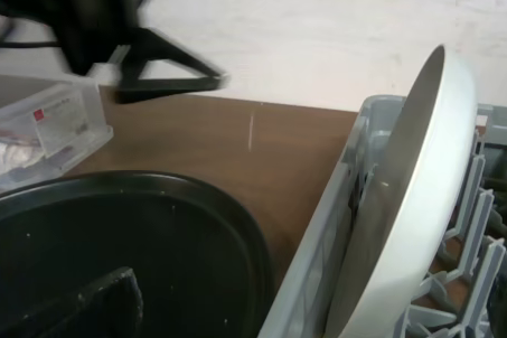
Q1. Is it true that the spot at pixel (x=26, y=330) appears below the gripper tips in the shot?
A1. Yes.

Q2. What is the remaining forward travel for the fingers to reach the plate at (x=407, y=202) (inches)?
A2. Roughly 2.0 inches.

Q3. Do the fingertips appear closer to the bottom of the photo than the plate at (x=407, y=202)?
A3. Yes.

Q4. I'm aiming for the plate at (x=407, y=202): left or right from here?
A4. Right for the plate at (x=407, y=202).

